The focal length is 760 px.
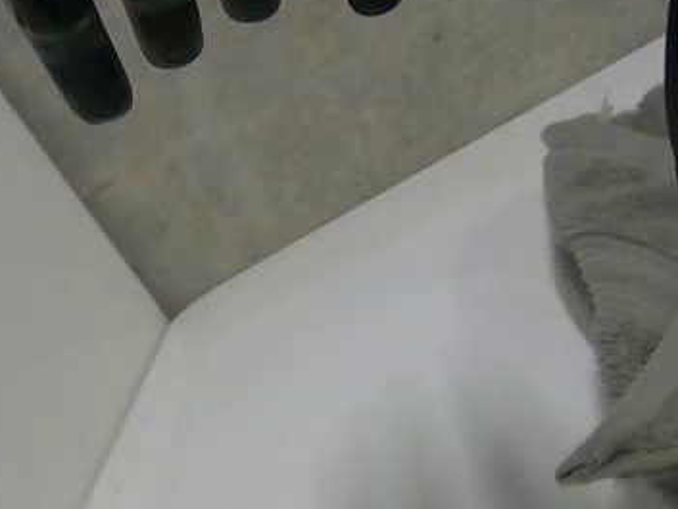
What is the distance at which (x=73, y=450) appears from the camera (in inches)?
19.09

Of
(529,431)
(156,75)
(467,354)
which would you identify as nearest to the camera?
(529,431)

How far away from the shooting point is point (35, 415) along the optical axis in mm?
472

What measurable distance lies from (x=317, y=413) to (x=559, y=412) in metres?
0.15

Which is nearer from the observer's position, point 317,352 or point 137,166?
point 317,352

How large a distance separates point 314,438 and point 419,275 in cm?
14.9

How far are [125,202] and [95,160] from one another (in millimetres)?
46

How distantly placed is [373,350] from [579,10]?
43.3 centimetres

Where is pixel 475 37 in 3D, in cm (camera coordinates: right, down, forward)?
(12.4, -19.6, 68.7)

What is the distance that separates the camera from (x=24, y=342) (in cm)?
50.5

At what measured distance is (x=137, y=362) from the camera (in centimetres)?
62.9

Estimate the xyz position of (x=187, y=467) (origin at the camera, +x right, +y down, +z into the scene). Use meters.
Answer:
(-0.084, 0.119, 0.420)

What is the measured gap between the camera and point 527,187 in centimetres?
51.0

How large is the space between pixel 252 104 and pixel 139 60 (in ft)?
0.34

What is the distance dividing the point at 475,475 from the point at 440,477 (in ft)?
0.05

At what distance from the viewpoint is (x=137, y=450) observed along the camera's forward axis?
19.34 inches

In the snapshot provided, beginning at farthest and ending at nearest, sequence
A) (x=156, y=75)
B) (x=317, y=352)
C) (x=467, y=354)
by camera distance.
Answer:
(x=156, y=75), (x=317, y=352), (x=467, y=354)

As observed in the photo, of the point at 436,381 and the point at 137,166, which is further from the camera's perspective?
the point at 137,166

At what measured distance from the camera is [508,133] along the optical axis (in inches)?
26.46

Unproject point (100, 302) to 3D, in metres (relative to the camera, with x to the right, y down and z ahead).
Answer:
(-0.194, 0.040, 0.633)

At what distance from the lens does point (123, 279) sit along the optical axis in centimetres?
69.7

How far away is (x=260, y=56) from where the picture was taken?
691 millimetres

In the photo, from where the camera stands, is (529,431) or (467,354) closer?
(529,431)
